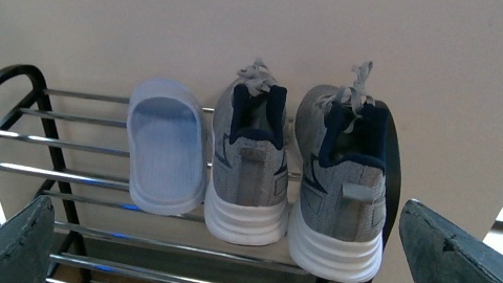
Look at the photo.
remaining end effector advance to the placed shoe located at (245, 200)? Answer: About 0.217 m.
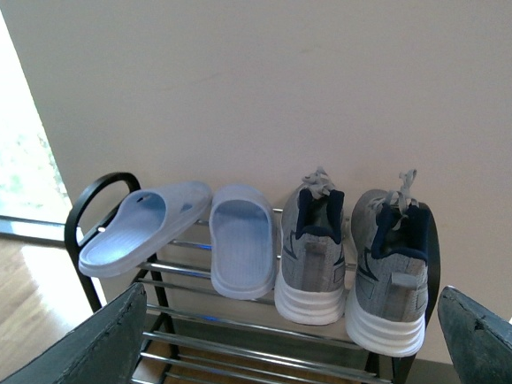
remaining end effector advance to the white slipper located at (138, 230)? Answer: About 0.320 m.
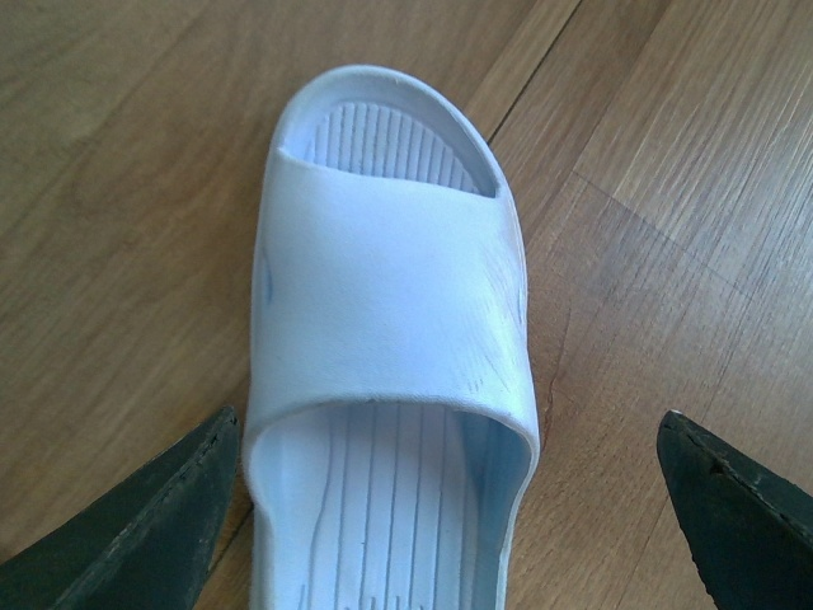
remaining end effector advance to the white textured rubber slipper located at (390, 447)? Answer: About 0.049 m.
